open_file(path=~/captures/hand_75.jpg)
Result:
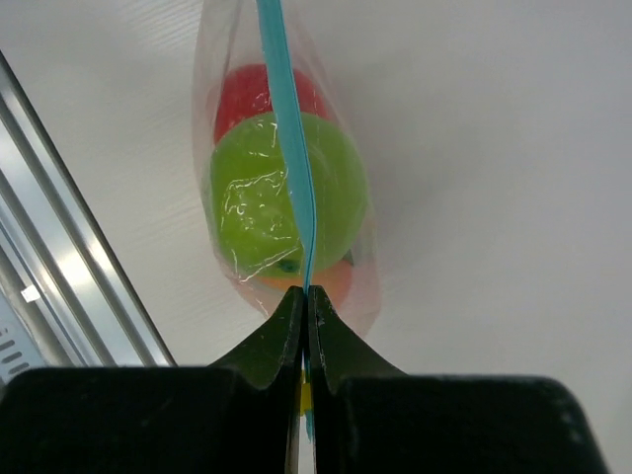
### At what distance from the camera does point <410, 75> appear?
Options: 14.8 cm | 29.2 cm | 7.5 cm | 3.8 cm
29.2 cm

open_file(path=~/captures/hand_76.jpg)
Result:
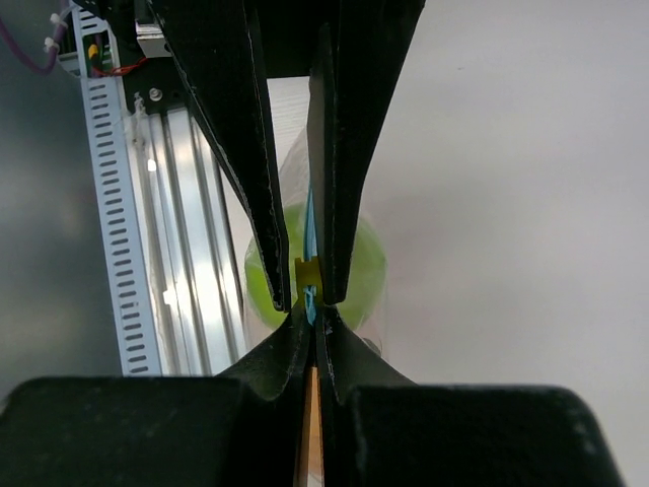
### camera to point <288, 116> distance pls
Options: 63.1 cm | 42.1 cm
42.1 cm

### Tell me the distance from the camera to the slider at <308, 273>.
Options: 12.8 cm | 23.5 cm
12.8 cm

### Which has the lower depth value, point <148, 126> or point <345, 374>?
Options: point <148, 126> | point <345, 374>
point <345, 374>

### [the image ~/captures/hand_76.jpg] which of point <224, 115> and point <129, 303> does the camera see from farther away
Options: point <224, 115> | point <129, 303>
point <129, 303>

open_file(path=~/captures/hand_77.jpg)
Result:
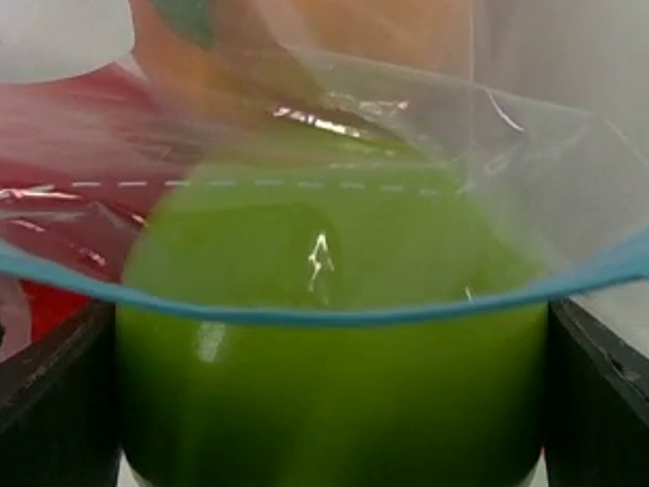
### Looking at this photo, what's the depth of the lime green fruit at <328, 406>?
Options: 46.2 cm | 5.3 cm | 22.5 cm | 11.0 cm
11.0 cm

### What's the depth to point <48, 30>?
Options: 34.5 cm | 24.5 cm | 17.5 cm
24.5 cm

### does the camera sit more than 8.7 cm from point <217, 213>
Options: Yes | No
Yes

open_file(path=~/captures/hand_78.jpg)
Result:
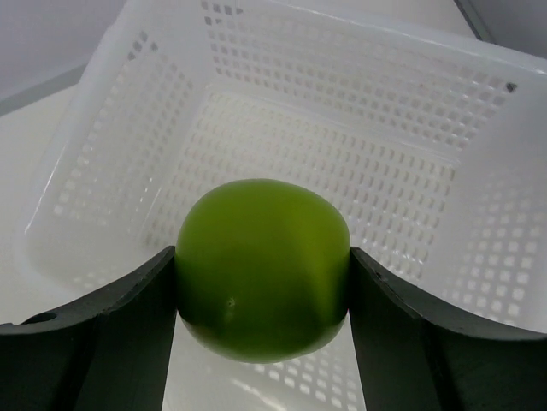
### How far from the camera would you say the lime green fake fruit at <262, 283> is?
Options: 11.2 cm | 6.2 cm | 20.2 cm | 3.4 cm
11.2 cm

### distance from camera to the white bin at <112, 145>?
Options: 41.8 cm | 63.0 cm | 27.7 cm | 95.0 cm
27.7 cm

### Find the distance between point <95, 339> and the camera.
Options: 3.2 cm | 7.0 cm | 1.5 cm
7.0 cm

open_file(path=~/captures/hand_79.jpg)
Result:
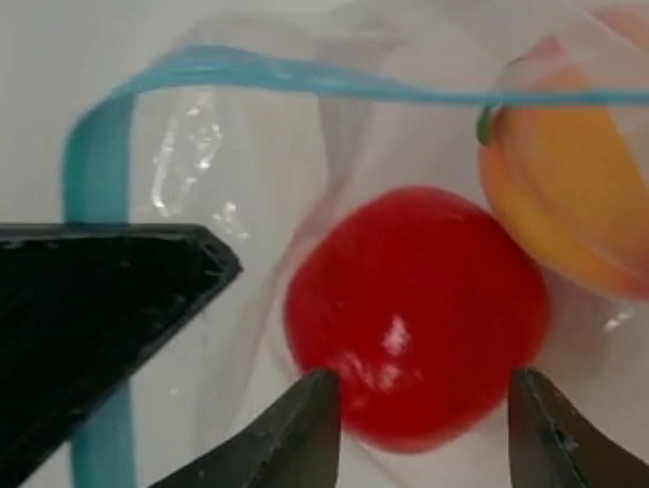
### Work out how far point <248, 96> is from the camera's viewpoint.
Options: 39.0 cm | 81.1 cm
39.0 cm

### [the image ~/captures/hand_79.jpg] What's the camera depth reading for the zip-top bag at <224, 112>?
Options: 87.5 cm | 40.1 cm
40.1 cm

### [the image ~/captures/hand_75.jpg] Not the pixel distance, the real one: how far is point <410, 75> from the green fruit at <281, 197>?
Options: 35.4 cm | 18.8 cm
18.8 cm

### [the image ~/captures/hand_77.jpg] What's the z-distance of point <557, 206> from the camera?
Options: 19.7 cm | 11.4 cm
19.7 cm

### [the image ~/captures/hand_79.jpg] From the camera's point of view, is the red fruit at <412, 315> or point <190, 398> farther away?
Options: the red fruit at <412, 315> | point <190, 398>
point <190, 398>

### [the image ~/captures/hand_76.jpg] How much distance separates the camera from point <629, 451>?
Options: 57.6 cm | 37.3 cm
37.3 cm

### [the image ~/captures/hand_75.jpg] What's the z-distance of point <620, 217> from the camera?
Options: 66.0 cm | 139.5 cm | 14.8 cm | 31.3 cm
31.3 cm

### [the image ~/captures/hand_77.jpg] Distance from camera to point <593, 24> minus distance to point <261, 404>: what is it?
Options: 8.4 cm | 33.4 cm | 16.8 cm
8.4 cm

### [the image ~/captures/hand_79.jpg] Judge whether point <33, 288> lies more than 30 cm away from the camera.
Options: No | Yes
No

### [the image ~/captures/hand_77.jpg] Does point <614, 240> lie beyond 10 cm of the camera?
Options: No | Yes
Yes

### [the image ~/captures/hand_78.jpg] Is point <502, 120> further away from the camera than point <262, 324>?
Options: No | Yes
Yes

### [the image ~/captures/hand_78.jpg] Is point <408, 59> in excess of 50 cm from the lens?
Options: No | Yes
No

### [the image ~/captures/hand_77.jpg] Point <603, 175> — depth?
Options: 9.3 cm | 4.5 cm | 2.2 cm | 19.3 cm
19.3 cm

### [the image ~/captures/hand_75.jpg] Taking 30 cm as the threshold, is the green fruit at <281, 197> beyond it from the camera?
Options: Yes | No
No

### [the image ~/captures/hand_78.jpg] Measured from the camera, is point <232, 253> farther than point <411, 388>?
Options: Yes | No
Yes

